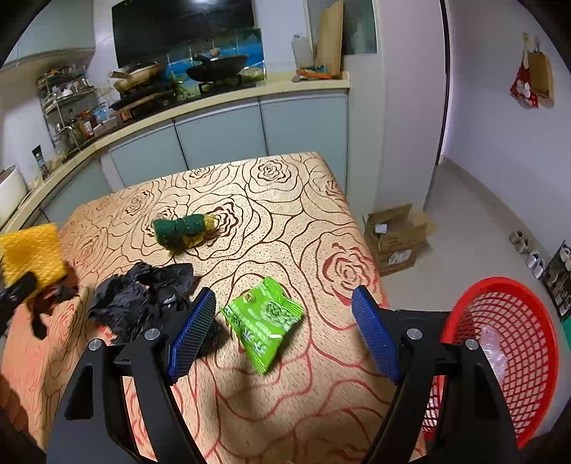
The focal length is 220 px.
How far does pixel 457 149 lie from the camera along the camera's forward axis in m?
1.50

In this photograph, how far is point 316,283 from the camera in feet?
0.62

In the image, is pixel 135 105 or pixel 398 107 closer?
pixel 398 107

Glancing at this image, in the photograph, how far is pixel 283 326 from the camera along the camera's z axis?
141 mm

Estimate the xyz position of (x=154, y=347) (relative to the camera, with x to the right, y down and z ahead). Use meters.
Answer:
(-0.048, 0.042, 0.063)

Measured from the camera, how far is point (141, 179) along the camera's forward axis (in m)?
0.86

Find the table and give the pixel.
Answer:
(286, 200)

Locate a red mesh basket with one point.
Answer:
(500,353)

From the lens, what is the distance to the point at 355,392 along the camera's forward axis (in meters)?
0.12

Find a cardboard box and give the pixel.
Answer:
(396, 236)

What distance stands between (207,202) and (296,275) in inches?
7.25

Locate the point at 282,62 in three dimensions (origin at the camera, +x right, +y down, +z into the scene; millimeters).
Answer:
(-11, -1072, 1064)

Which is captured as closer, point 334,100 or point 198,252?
point 198,252

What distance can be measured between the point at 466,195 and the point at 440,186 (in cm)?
26.5

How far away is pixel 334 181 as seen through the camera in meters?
0.31

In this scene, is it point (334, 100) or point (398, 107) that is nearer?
point (398, 107)

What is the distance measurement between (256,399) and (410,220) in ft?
3.27

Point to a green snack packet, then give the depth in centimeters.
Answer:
[266, 325], 13.7 centimeters

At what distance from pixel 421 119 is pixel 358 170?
1.253ft

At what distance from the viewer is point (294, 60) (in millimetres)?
1061

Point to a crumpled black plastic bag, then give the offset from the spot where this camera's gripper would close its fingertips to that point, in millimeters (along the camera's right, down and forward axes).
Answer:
(143, 300), offset (-101, 10, -1)

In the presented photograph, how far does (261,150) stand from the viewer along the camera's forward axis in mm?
904
